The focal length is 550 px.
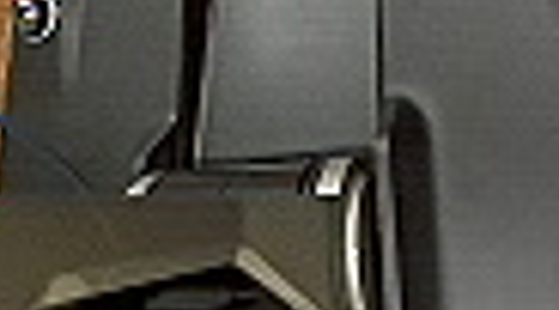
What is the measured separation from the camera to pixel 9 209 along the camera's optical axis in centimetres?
15.4

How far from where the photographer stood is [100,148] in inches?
21.09

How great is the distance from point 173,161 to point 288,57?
0.139 meters

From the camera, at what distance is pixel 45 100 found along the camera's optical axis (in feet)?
1.886

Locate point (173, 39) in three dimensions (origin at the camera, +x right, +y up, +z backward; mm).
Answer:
(-98, 108, -518)

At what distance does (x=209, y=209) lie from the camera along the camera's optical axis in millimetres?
243

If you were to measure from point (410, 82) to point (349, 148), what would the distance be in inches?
2.95

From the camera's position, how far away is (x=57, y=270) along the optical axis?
0.163 meters

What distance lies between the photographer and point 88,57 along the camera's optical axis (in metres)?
0.560

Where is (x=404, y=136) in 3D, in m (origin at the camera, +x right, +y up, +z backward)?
(0.092, 0.014, -0.400)

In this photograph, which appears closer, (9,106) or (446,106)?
(446,106)

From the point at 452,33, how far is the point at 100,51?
0.342 metres

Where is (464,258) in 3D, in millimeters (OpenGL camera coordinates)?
(128, -72, -374)

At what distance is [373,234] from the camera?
35.2 centimetres

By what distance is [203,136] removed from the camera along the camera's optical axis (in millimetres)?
513

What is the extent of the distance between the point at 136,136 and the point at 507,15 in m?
0.337

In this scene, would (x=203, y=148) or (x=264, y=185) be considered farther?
(x=203, y=148)

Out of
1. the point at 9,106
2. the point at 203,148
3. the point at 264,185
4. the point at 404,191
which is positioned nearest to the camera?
the point at 264,185

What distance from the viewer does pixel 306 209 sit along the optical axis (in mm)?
309

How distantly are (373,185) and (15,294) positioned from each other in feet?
0.811

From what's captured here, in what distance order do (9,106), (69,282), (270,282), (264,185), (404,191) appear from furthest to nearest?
(9,106) → (404,191) → (264,185) → (270,282) → (69,282)

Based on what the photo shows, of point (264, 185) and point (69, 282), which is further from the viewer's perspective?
point (264, 185)

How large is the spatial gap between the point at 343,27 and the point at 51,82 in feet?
0.994
